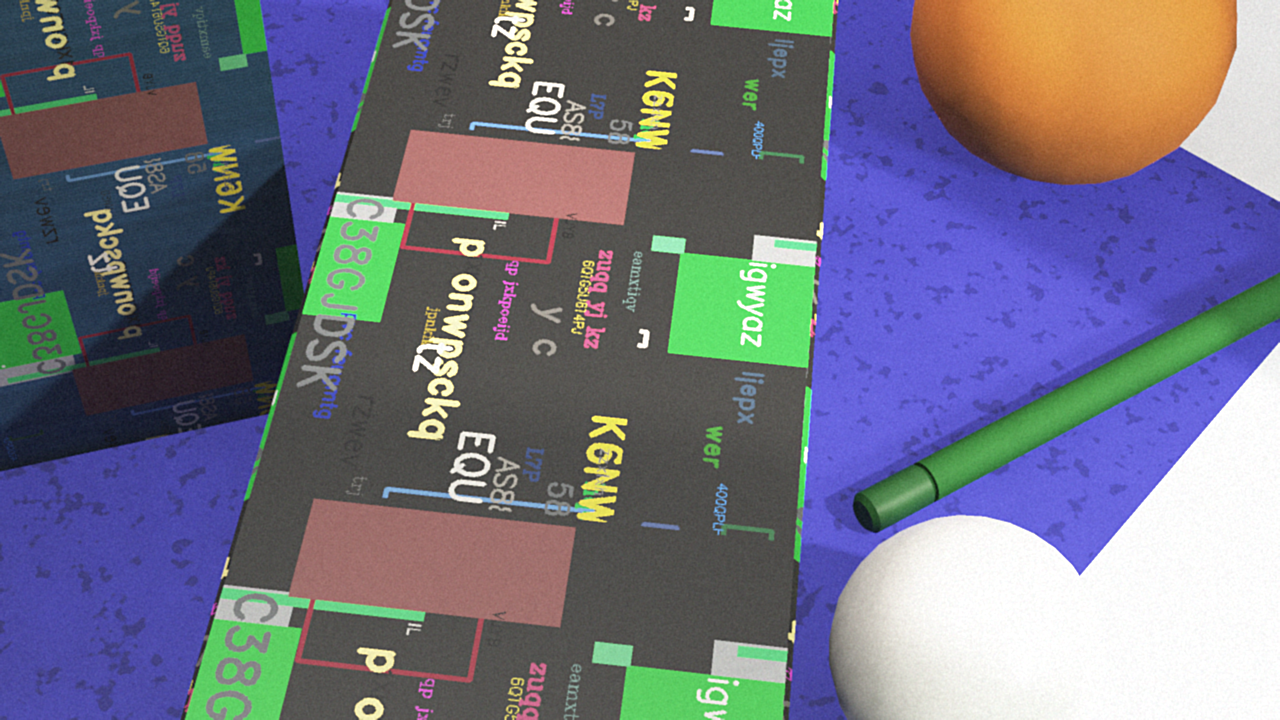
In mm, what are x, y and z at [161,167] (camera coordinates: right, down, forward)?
(-75, -30, 304)

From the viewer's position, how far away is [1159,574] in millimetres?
343

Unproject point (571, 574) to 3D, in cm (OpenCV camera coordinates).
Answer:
(-0.9, 2.7, 24.8)

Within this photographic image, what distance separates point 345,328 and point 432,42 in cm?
6.0

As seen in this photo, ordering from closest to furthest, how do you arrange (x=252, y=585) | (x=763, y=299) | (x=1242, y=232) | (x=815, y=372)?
(x=252, y=585), (x=763, y=299), (x=815, y=372), (x=1242, y=232)

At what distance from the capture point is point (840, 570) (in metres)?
0.341

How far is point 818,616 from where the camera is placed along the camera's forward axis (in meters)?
0.335

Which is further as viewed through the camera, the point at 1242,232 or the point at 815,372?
the point at 1242,232

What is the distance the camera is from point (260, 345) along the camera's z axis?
1.124ft

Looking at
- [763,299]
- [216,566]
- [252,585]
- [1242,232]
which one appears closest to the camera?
[252,585]

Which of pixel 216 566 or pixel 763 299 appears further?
pixel 216 566

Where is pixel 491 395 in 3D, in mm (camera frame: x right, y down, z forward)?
(-20, 5, 266)

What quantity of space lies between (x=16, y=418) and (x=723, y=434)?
0.141m

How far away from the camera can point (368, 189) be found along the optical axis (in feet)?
0.950

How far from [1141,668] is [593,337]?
0.400 feet

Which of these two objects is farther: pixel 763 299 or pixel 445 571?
pixel 763 299

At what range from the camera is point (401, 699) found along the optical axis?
236 millimetres

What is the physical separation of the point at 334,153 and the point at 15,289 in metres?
0.100

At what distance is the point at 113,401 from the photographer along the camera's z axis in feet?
1.123

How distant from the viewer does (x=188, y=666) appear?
32.5cm

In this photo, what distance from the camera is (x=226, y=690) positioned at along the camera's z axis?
236mm

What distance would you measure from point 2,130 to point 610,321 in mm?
96

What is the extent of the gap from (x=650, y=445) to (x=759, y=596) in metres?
0.027
